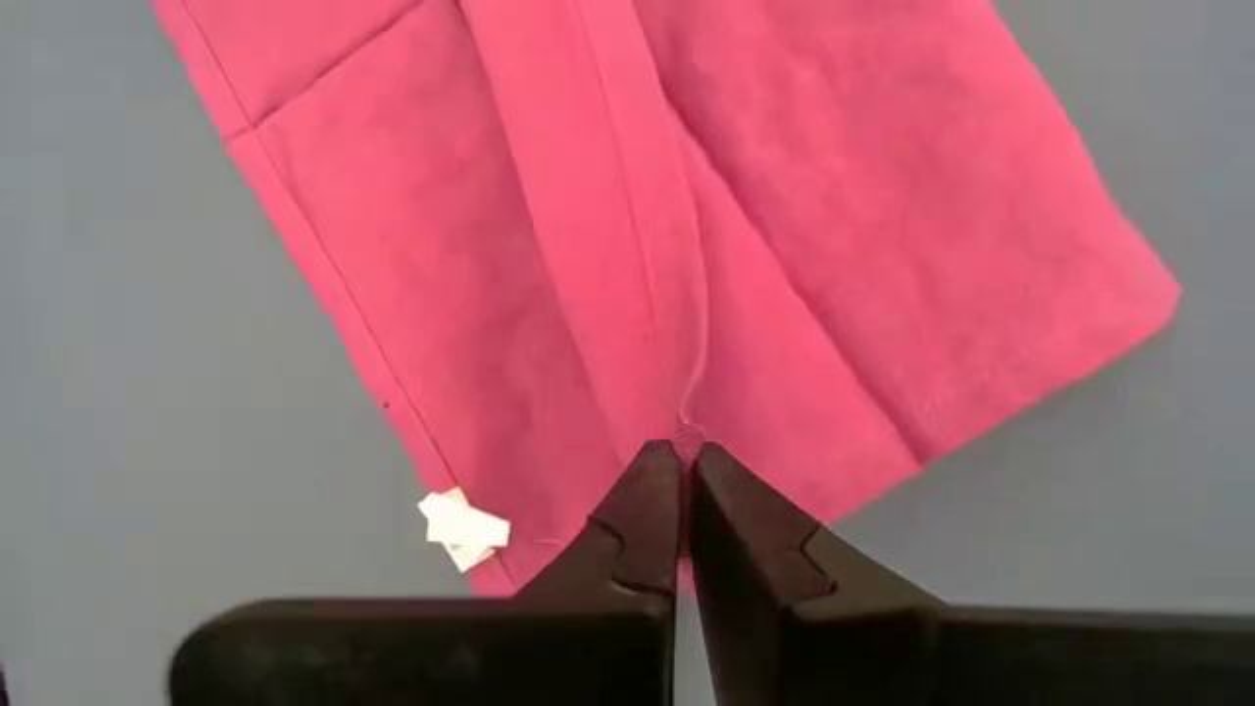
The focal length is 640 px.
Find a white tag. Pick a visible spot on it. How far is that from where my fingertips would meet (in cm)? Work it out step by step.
Where the fingertips would meet: at (691, 464), depth ≈ 10.9 cm
White tag: at (465, 524), depth ≈ 21.3 cm
Forward = object depth − fingertip depth = 21.3 − 10.9 = 10.4 cm
Right of the fingertips ≈ -6.5 cm
Down from the fingertips ≈ 3.8 cm
Total distance = √(forward² + right² + down²) = √(10.4² + (-6.5)² + 3.8²) = 12.8 cm
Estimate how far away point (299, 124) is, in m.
0.23
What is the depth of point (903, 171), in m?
0.19
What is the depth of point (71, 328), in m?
0.25
